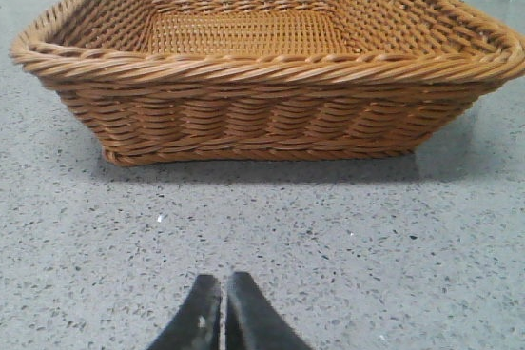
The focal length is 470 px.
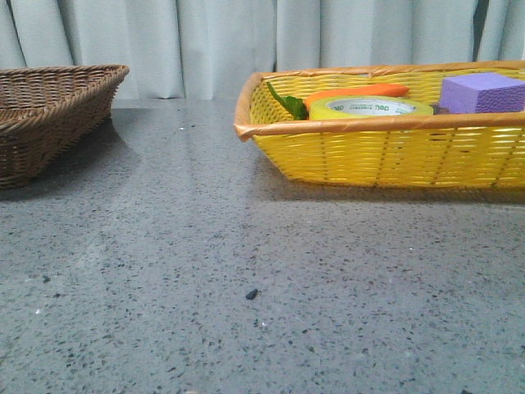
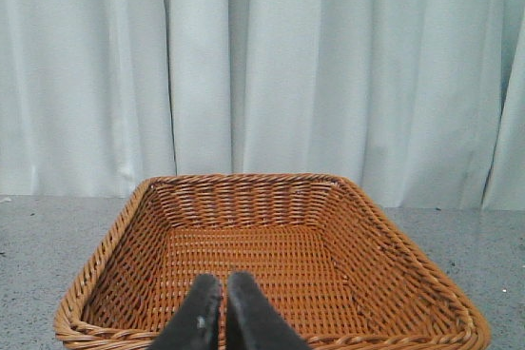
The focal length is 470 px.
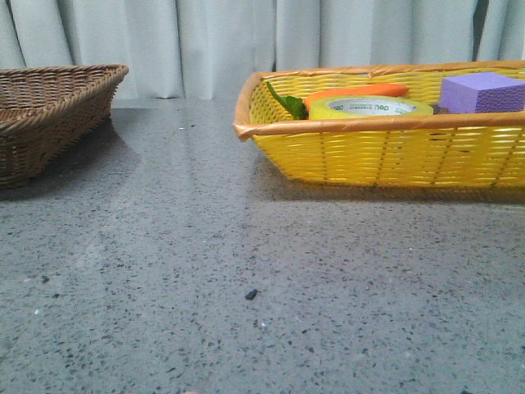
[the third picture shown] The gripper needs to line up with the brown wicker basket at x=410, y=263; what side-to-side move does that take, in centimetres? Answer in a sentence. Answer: The lateral shift required before the jaws line up with the brown wicker basket at x=410, y=263 is 14.0 cm to the right.
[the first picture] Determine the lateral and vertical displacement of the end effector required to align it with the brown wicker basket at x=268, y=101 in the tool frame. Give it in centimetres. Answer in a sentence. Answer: Aligning the claw with the brown wicker basket at x=268, y=101 in the gripper frame takes 2.4 cm to the right and 3.7 cm up.
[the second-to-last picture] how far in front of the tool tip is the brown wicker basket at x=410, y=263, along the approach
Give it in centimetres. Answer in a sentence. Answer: Counting only the direction the gripper points, the brown wicker basket at x=410, y=263 is ahead of the jaw tips by 20.3 cm.
